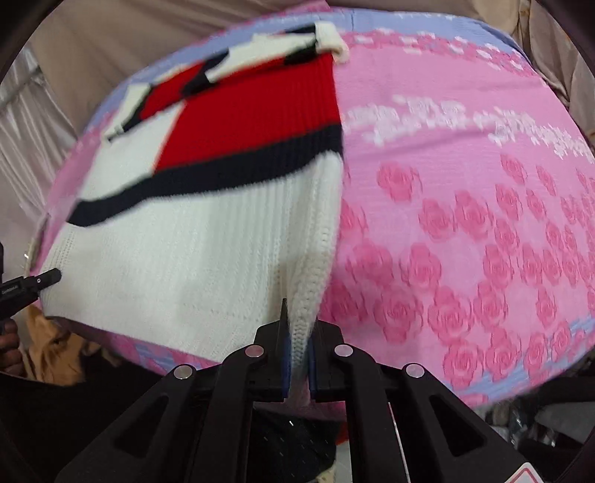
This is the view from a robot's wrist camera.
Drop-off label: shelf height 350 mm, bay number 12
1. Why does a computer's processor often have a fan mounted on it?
The fan moves heat away so the processor doesn't overheat.
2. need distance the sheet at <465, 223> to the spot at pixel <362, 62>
The distance of the sheet at <465, 223> from the spot at pixel <362, 62> is about 9.8 inches.
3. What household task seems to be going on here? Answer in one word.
Folding
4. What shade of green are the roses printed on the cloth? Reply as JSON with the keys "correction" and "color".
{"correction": "The printed roses are not green", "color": "pink"}
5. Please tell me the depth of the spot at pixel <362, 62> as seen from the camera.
Looking through the camera, the spot at pixel <362, 62> is about 8.6 inches away.
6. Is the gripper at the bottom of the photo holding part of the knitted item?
Yes, the gripper is pinching an edge of the knitted item.
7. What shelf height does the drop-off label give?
350 mm
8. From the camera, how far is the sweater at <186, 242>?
Looking through the camera, the sweater at <186, 242> is about 6.8 inches away.
